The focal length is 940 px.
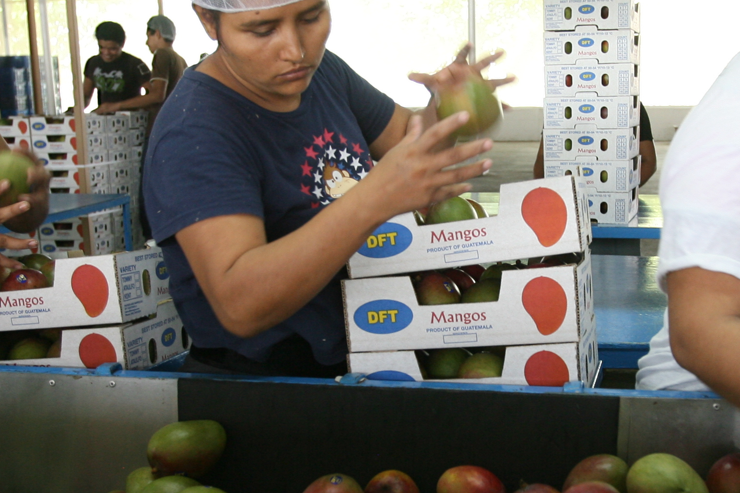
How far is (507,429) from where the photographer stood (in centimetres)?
173

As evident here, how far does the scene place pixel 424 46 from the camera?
2190cm

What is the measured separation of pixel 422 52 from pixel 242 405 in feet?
68.2

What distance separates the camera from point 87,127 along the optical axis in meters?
8.74

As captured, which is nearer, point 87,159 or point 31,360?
point 31,360

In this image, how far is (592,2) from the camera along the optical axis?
6520mm

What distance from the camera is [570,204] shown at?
1.98 meters

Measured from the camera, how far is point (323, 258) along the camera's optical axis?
1704 millimetres

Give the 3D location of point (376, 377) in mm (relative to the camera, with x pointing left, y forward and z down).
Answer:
(-16, 1996, 278)

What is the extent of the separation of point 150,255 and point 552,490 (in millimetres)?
1354

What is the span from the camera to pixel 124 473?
6.51 feet

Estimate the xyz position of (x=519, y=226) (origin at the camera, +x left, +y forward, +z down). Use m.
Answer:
(-0.32, 2.00, -0.04)

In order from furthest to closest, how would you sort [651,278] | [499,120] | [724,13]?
1. [724,13]
2. [651,278]
3. [499,120]

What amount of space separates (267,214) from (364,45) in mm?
20749

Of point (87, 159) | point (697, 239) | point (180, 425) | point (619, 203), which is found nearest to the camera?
point (697, 239)

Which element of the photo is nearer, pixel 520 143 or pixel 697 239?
pixel 697 239

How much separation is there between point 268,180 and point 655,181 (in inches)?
433

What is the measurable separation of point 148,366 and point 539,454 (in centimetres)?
119

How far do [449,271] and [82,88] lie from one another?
8.05 metres

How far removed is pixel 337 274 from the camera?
2.13m

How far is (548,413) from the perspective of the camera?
1697 mm

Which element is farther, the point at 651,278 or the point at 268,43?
the point at 651,278

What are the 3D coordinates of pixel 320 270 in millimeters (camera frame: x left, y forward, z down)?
(85, 1715, 44)
